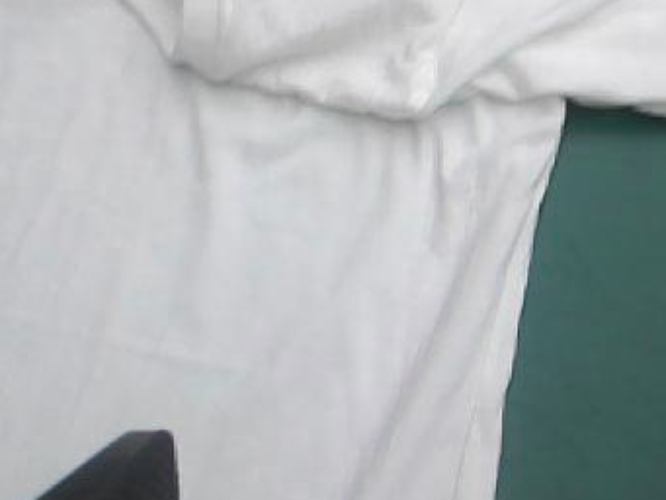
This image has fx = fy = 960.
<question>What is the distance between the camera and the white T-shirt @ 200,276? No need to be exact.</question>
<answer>About 18in from the camera.</answer>
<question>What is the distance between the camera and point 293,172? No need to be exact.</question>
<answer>About 18in from the camera.</answer>
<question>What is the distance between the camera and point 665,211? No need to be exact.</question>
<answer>About 17in from the camera.</answer>
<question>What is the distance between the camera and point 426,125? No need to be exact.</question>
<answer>About 18in from the camera.</answer>
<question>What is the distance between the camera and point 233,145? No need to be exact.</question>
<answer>About 19in from the camera.</answer>
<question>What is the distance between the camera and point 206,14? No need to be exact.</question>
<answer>About 19in from the camera.</answer>
